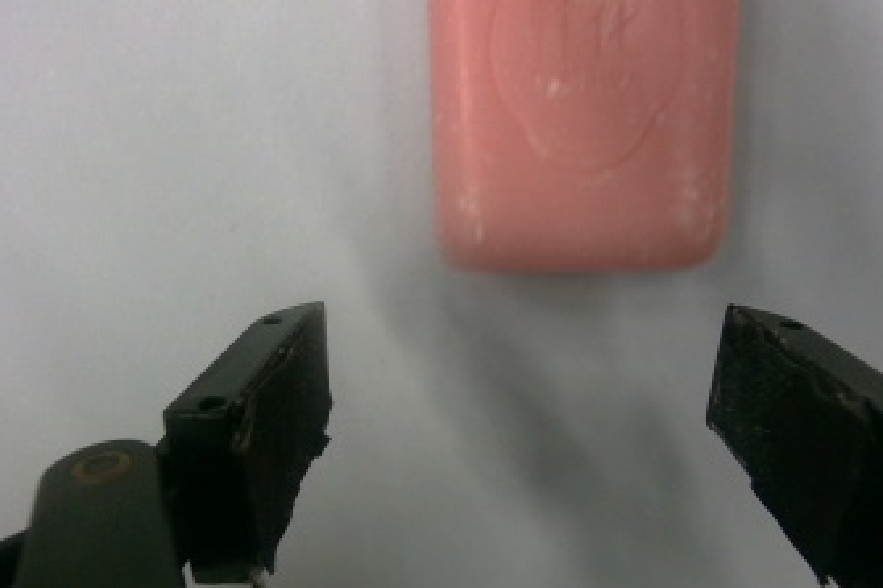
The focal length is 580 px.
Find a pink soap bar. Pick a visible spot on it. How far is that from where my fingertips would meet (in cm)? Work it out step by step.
Where the fingertips would meet: at (508, 349), depth ~ 11.2 cm
Pink soap bar: at (581, 85), depth ~ 9.4 cm
Forward = object depth - fingertip depth = 9.4 - 11.2 = -1.8 cm
Right of the fingertips ~ 1.1 cm
Down from the fingertips ~ -4.4 cm
Total distance = sqrt(forward**2 + right**2 + down**2) = sqrt((-1.8)**2 + 1.1**2 + (-4.4)**2) = 4.9 cm
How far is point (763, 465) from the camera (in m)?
0.09
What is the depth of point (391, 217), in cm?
13.0
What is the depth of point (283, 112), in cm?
12.6
